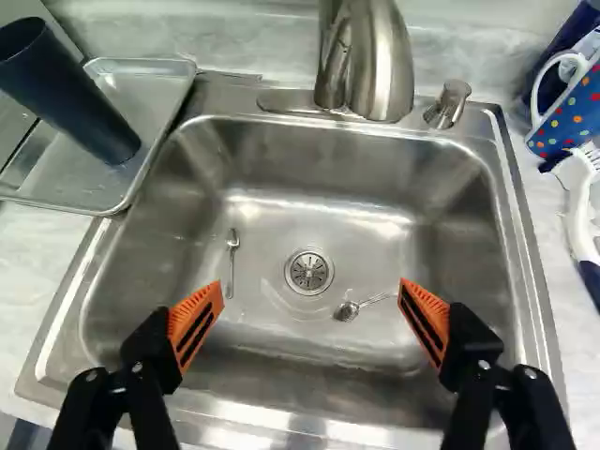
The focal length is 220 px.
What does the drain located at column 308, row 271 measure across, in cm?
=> 10.7 centimetres
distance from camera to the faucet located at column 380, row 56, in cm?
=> 15.4 centimetres
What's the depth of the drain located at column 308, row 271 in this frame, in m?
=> 0.514 metres
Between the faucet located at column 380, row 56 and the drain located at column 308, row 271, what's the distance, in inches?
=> 16.5 inches
